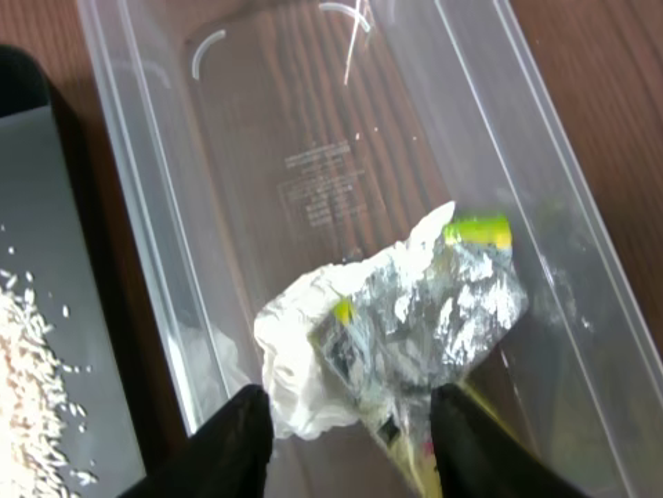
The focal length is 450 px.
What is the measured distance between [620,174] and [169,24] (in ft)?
0.853

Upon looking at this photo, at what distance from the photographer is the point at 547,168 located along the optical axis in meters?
0.141

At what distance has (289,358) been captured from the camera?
19.2 centimetres

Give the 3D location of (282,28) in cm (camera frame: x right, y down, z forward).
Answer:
(-2.7, -12.1, 24.8)

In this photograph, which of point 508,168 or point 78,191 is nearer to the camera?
point 508,168

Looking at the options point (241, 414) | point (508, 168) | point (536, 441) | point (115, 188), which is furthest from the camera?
point (115, 188)

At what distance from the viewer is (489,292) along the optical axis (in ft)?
0.572

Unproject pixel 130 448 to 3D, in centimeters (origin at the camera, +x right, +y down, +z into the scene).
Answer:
(-9.4, 9.3, 21.1)

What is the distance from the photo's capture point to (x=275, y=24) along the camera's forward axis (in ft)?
0.815

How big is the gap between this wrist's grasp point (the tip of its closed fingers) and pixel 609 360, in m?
0.099

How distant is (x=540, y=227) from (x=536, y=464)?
0.369 ft

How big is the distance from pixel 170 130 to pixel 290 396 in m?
0.148

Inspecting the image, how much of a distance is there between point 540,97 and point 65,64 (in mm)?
241

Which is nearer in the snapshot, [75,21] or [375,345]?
[375,345]

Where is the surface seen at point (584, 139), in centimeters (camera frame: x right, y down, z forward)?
(13.9, -6.0, 24.1)

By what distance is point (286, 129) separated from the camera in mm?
238

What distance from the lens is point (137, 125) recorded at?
6.23 inches

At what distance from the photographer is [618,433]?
0.481 ft

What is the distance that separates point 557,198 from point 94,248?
0.202m

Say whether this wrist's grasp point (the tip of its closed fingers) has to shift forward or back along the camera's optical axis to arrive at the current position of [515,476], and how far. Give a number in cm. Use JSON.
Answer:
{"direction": "back", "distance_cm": 3.8}

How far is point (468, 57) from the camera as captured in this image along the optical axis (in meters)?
0.167

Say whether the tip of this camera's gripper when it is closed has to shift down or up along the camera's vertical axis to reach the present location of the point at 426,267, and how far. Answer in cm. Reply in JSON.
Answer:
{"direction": "up", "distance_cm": 2.6}

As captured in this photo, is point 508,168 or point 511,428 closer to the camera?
point 508,168

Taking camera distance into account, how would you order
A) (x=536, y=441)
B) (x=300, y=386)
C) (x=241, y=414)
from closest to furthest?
1. (x=241, y=414)
2. (x=300, y=386)
3. (x=536, y=441)

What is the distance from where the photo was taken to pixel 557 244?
5.88 inches

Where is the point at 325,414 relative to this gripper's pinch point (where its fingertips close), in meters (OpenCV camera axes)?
(-0.005, 0.032, 0.085)

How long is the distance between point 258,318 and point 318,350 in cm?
3.6
